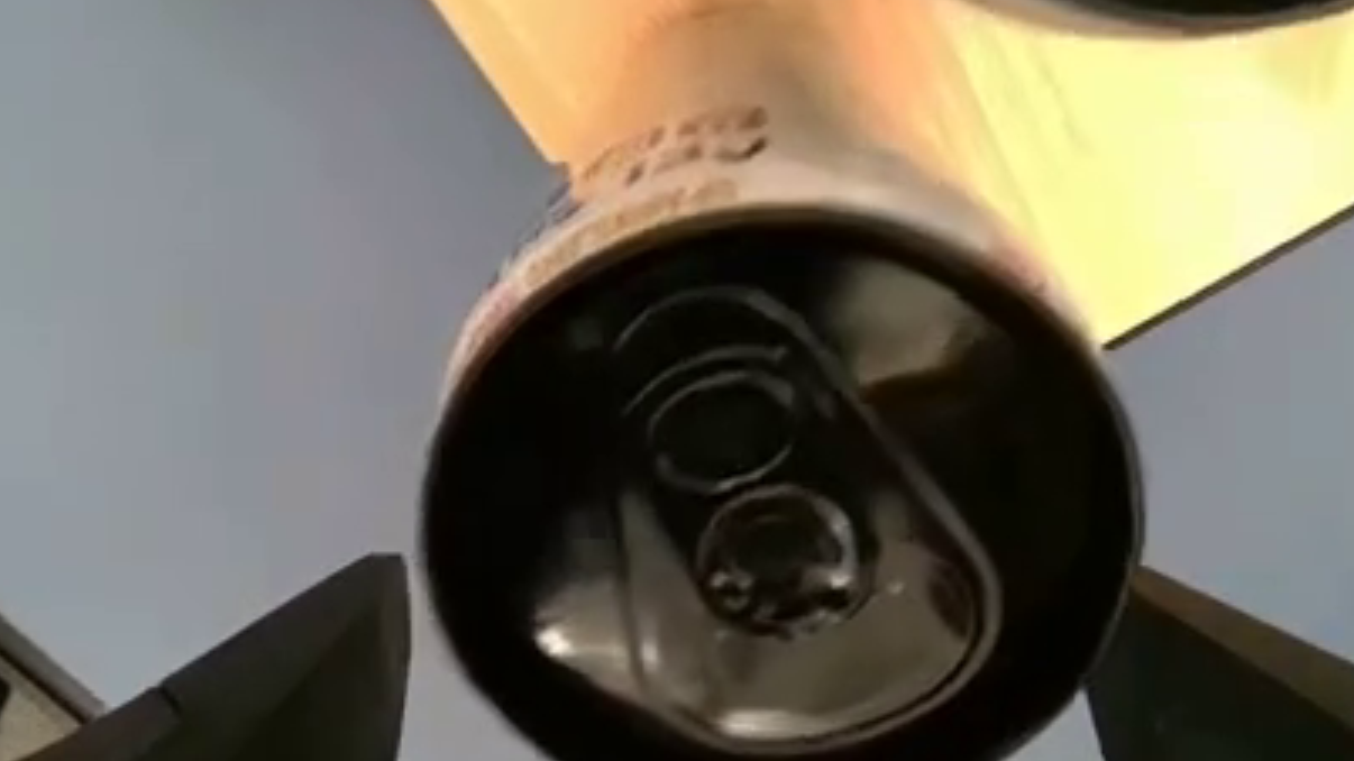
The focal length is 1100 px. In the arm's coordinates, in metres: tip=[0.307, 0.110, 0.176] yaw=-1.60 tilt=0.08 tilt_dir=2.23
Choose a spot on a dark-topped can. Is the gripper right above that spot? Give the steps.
Dark-topped can: pixel (783, 513)
Going straight down, the gripper lands at: (765, 610)
Error right in the picture ≈ 0.000 m
Error up in the picture ≈ 0.019 m
Picture right, in the arm's axes = (cos(yaw), sin(yaw)) = (cos(-1.60), sin(-1.60)) = (-0.029, -1.000)
Picture up, in the arm's axes = (-sin(yaw), cos(yaw)) = (1.000, -0.029)
Move = error right × picture right + error up × picture up = 0.000 × (-0.029, -1.000) + 0.019 × (1.000, -0.029) = (0.019, -0.001) m
New position = tip + move = (0.307, 0.110) + (0.019, -0.001) = (0.326, 0.109) m
Length of the move = √(0.019² + (-0.001)²) = 0.019 m
Lined up (within 0.02 m)? 0.019 < 0.02, so yes
